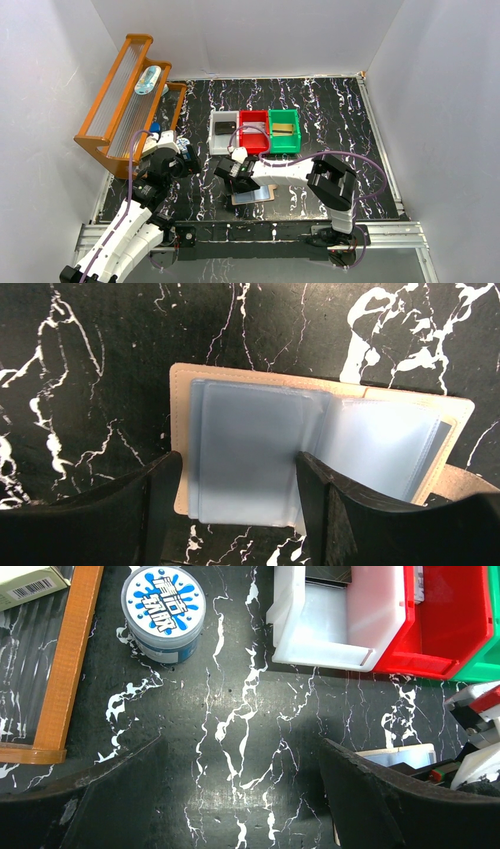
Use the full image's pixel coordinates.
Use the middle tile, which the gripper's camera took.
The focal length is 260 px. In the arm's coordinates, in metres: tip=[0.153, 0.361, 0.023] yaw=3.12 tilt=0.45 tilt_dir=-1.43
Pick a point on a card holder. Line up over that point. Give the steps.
Card holder: at (318, 431)
Going straight down, the gripper lands at: (236, 455)
Gap right in the image ~ 0.047 m
Gap up in the image ~ 0.016 m
Image right, in the arm's axes = (cos(yaw), sin(yaw)) = (cos(3.12), sin(3.12)) = (-1.000, 0.022)
Image up, in the arm's axes = (-sin(yaw), cos(yaw)) = (-0.022, -1.000)
Move = gap right * image right + gap up * image up = 0.047 * (-1.000, 0.022) + 0.016 * (-0.022, -1.000) = (-0.047, -0.015) m
New position = tip + move = (0.153, 0.361) + (-0.047, -0.015) = (0.106, 0.346) m
Length of the move = sqrt((-0.047)**2 + (-0.015)**2) = 0.049 m
Lined up already (within 0.02 m)? 0.049 >= 0.02, so no
